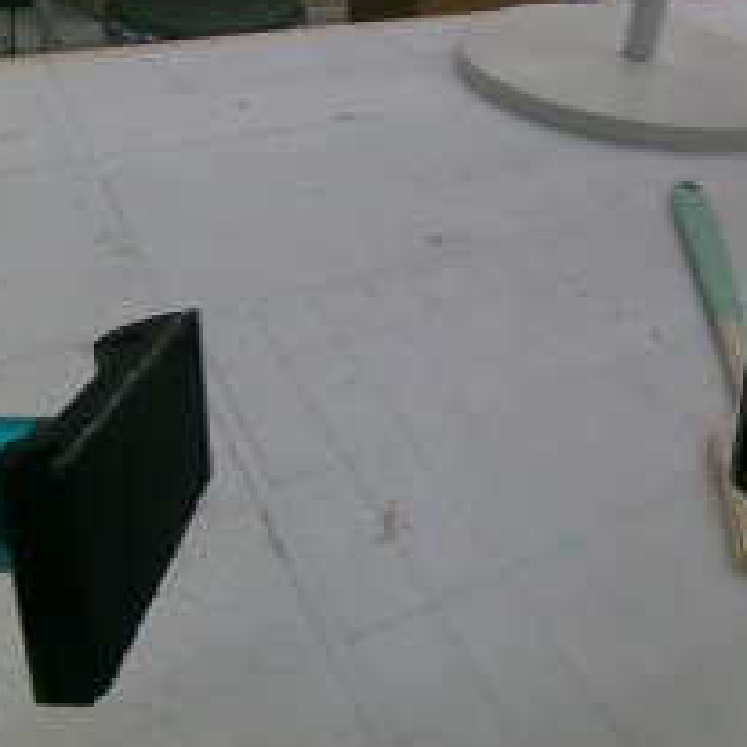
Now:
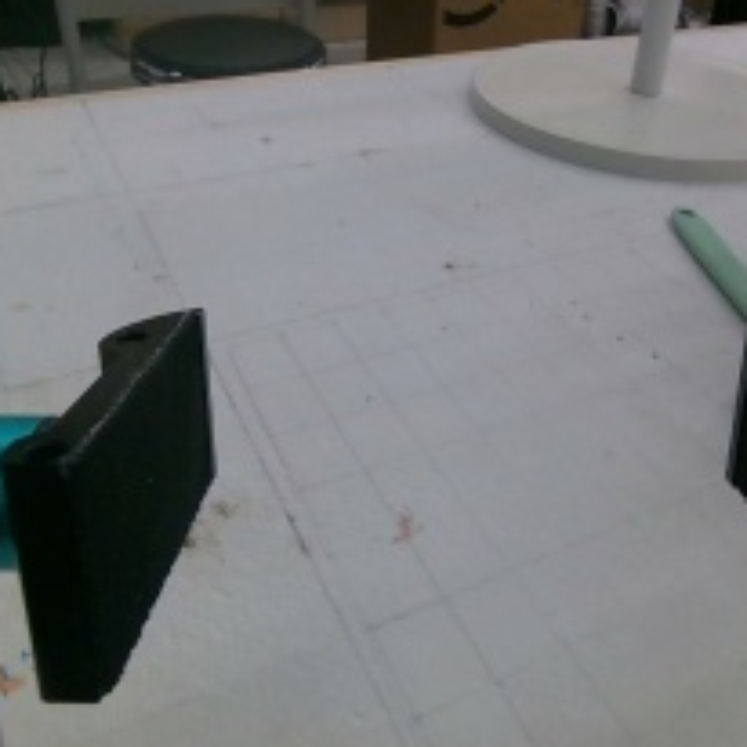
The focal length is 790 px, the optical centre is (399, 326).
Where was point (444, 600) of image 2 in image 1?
[432, 606]
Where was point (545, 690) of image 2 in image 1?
[543, 707]
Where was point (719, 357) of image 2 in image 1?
[721, 337]
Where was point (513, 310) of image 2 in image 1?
[503, 286]
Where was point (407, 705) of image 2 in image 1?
[393, 725]
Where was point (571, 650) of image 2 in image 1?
[569, 662]
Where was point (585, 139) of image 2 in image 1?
[578, 105]
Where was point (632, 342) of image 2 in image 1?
[630, 322]
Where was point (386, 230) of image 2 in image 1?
[368, 200]
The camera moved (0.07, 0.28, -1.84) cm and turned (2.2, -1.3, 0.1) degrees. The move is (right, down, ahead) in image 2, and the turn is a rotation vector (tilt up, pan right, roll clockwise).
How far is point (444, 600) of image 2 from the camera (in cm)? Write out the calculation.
Same point in image 1: (432, 606)
Lens distortion: small
Without the rotation = (432, 606) rotated by (-2.2, 1.3, -0.1) degrees = (451, 641)
Shift in y = 641 - 600 = 41 px
Pixels from centre = 641 - 326 = 315 px
Depth = (focal length * move down - pixels from centre * move ahead) / shift = (790 * 0.28 - 315 * (-1.84)) / 41 = (221.2 - (-579.6)) / 41 = 800.8 / 41 = 19.5 cm
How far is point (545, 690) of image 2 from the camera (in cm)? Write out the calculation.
Same point in image 1: (543, 707)
Lens distortion: small
Without the rotation = (543, 707) rotated by (-2.2, 1.3, -0.1) degrees = (565, 747)
Shift in y = 747 - 690 = 57 px
Pixels from centre = 747 - 326 = 421 px
Depth = (focal length * move down - pixels from centre * move ahead) / shift = (790 * 0.28 - 421 * (-1.84)) / 57 = (221.2 - (-774.64)) / 57 = 995.84 / 57 = 17.5 cm
